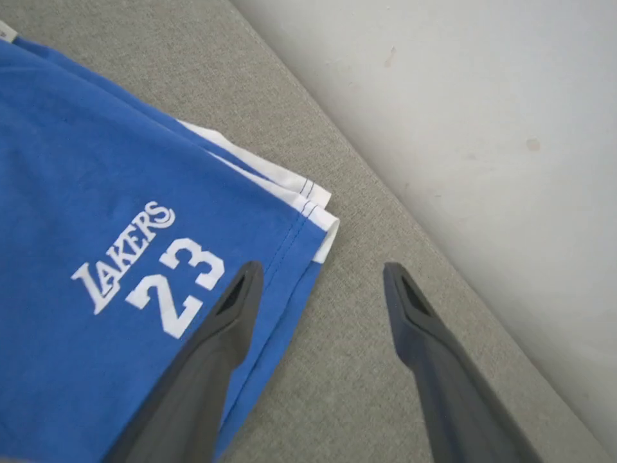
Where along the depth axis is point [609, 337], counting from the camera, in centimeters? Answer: 24.0 centimeters
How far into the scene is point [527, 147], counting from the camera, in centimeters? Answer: 21.4 centimeters
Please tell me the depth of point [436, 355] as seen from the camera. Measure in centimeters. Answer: 7.1 centimeters
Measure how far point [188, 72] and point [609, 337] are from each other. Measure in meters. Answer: 0.403 meters
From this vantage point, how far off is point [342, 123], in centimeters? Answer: 36.0 centimeters
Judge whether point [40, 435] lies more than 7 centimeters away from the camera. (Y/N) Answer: Y
